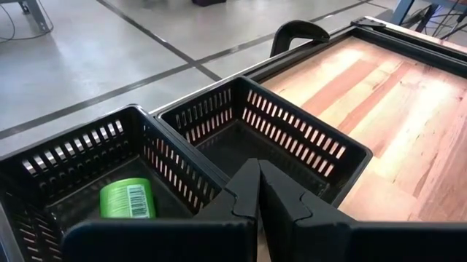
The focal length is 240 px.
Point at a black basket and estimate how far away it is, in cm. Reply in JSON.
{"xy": [238, 122], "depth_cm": 28.3}
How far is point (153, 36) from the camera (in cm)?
231.2
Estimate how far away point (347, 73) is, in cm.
40.8
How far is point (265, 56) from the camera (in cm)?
218.7
